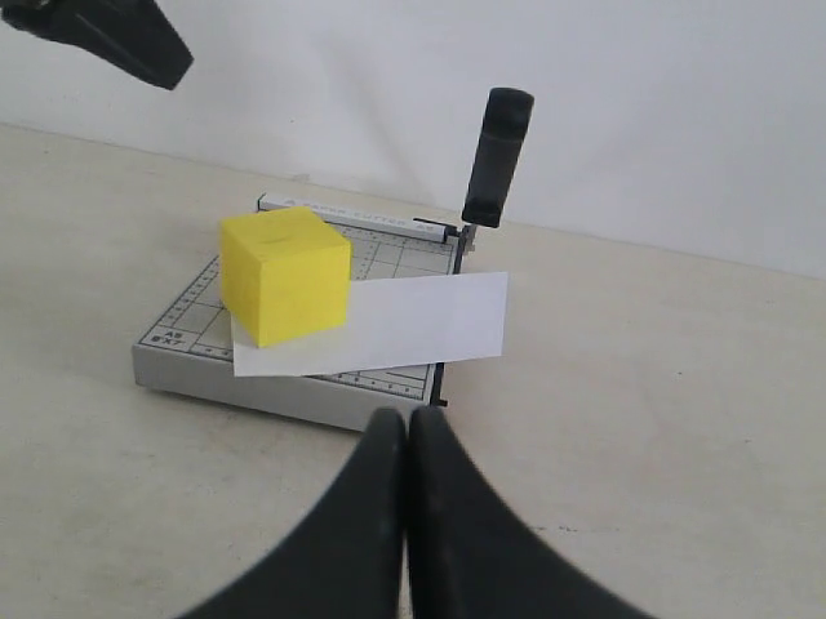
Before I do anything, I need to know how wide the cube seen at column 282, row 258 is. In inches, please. 3.3 inches
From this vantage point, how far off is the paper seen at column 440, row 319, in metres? 0.431 metres
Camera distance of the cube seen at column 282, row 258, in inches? 14.2 inches
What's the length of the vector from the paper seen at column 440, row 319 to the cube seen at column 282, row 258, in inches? 4.8 inches
